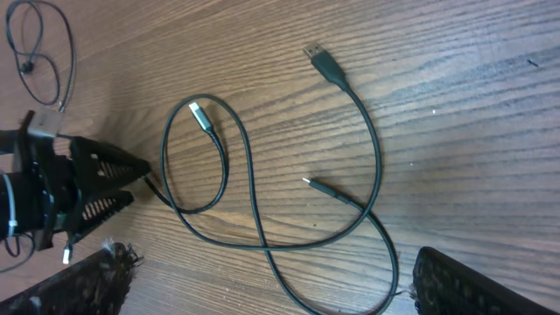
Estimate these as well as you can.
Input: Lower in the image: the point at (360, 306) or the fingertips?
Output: The point at (360, 306).
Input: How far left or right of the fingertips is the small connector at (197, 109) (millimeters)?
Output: Left 85 millimeters.
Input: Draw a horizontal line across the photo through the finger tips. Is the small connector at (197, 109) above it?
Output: Yes.
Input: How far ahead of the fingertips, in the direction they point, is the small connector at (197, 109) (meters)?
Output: About 0.216 meters.
